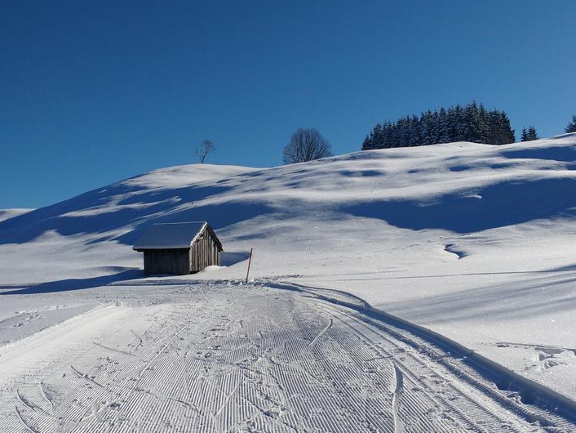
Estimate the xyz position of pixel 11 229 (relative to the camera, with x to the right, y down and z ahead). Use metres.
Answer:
(-41.97, 1.96, 72.84)

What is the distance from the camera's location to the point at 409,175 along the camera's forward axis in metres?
54.8

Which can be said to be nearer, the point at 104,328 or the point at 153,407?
the point at 153,407

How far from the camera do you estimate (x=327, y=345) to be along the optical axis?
25.8ft

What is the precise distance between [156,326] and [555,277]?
10294mm

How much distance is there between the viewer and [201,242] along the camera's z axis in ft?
96.0

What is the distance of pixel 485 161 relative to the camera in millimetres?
54970

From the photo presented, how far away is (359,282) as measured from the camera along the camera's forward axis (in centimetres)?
1792

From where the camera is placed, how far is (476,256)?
24361 mm

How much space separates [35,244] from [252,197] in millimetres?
25659

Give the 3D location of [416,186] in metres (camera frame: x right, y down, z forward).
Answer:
(13.11, -3.01, 47.86)

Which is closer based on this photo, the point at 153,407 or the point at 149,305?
the point at 153,407

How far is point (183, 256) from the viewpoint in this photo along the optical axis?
90.4ft

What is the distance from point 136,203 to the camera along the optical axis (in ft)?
220

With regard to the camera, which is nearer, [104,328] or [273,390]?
[273,390]

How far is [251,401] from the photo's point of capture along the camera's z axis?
5.26 metres

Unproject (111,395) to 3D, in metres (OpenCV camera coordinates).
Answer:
(-2.12, 2.15, 5.72)

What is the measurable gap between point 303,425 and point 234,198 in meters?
46.0

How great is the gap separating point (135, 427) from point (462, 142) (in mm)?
80441

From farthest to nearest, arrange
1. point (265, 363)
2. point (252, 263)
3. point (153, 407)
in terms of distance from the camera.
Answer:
point (252, 263) → point (265, 363) → point (153, 407)

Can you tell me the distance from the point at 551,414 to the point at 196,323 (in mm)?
7782

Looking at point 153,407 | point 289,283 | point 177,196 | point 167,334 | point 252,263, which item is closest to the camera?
point 153,407

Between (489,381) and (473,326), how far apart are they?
294cm
